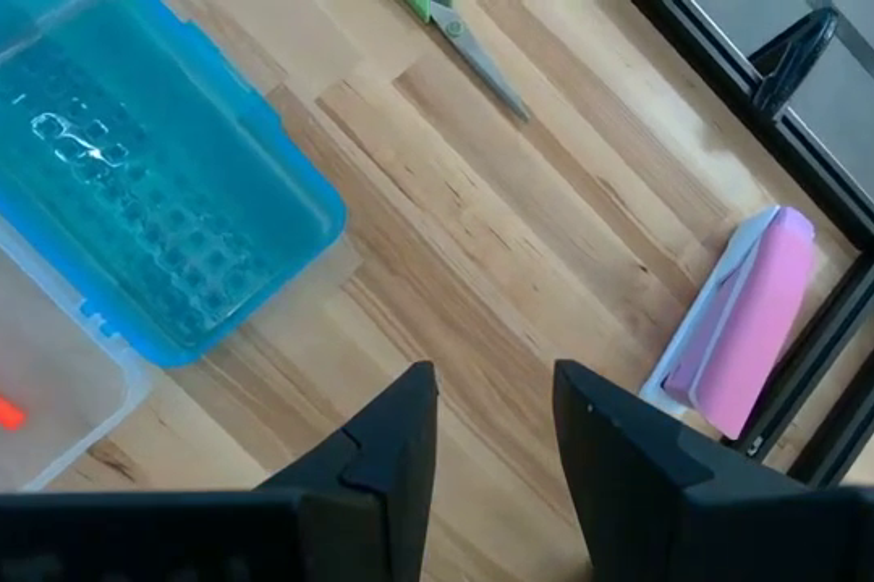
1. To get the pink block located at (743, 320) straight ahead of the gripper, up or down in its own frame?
down
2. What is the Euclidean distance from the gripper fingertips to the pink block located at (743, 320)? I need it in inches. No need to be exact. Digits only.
10
